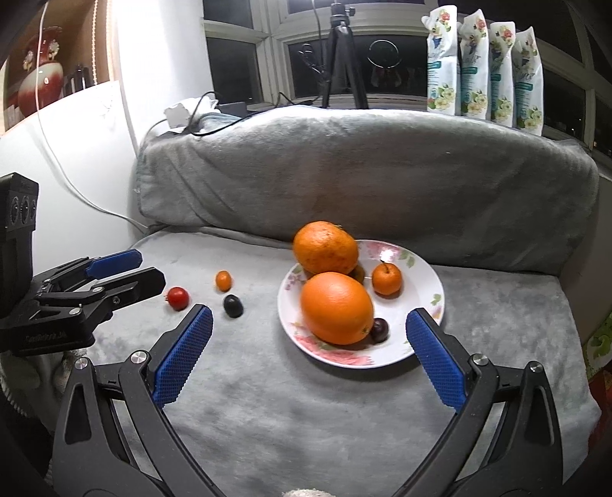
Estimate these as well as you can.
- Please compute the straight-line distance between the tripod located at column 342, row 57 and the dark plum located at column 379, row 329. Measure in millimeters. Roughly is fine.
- About 397 mm.
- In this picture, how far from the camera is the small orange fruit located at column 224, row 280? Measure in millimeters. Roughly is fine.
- About 306 mm.
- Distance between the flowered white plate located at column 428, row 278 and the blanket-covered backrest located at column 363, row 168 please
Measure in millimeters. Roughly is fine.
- About 148 mm.
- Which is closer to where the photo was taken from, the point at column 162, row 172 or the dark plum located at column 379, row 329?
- The dark plum located at column 379, row 329.
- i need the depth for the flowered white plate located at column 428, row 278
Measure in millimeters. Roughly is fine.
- About 244 mm.
